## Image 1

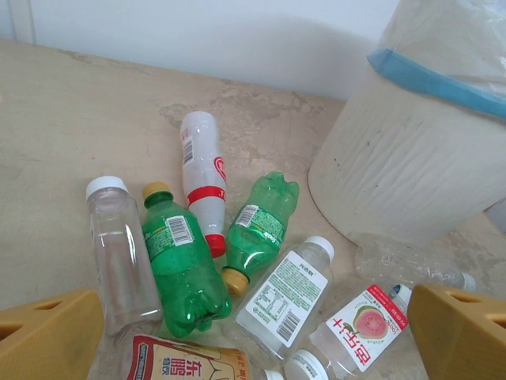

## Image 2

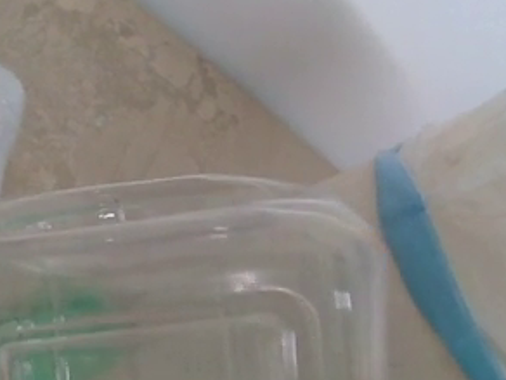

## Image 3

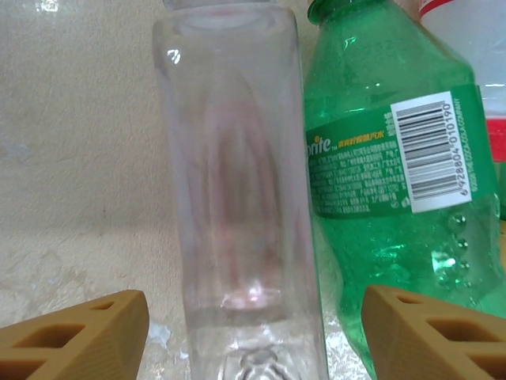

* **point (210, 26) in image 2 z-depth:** 701 millimeters
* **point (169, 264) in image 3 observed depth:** 146 millimeters
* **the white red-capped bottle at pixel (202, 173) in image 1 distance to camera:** 371 millimeters
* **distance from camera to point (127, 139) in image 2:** 559 millimeters
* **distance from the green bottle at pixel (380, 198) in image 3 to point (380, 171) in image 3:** 8 millimeters
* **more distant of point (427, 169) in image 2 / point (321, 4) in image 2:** Point (321, 4) in image 2
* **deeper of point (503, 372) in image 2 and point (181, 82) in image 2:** Point (181, 82) in image 2
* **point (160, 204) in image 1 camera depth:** 323 millimeters
